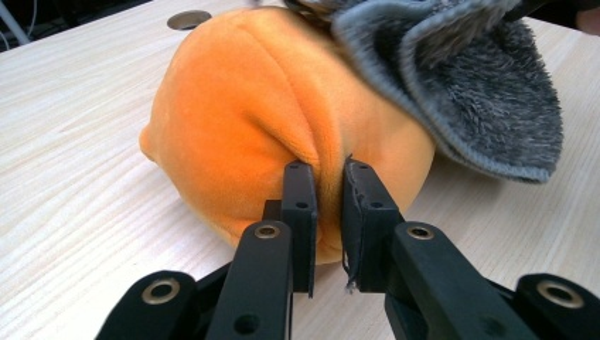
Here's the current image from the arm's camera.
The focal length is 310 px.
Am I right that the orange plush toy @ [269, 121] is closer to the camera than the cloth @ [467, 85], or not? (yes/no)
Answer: yes
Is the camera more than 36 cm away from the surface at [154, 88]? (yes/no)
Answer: no
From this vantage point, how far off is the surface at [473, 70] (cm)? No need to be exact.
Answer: Estimated at 15 cm.
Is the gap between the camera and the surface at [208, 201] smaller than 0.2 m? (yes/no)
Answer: yes
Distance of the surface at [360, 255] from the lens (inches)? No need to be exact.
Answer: Somewhere near 3 in.
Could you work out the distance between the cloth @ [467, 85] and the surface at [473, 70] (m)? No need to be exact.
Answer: roughly 0.01 m
